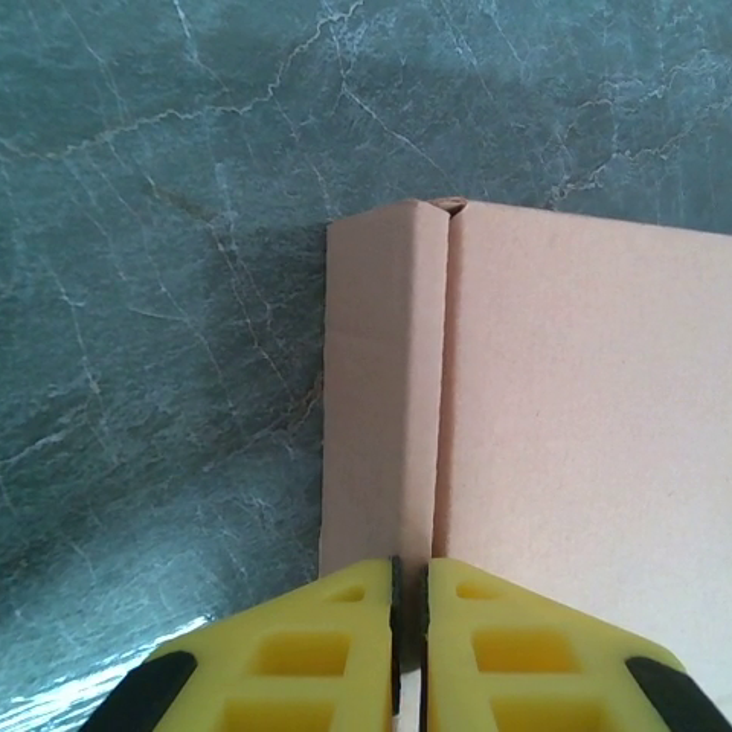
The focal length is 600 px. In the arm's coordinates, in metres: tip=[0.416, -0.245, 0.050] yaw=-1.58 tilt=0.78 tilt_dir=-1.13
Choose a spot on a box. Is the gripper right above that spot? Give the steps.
Box: pixel (606, 412)
Where the gripper would land: (287, 522)
Offset right in the picture: about 0.043 m
Offset up in the picture: about 0.022 m
Picture right, in the arm's axes = (cos(yaw), sin(yaw)) = (cos(-1.58), sin(-1.58)) = (-0.009, -1.000)
Picture up, in the arm's axes = (-sin(yaw), cos(yaw)) = (1.000, -0.009)
Move = offset right * picture right + offset up * picture up = 0.043 * (-0.009, -1.000) + 0.022 * (1.000, -0.009) = (0.022, -0.043) m
New position = tip + move = (0.416, -0.245) + (0.022, -0.043) = (0.438, -0.288) m
Length of the move = sqrt(0.022^2 + (-0.043)^2) = 0.048 m
Lined up (within 0.02 m)? 0.048 >= 0.02, so no
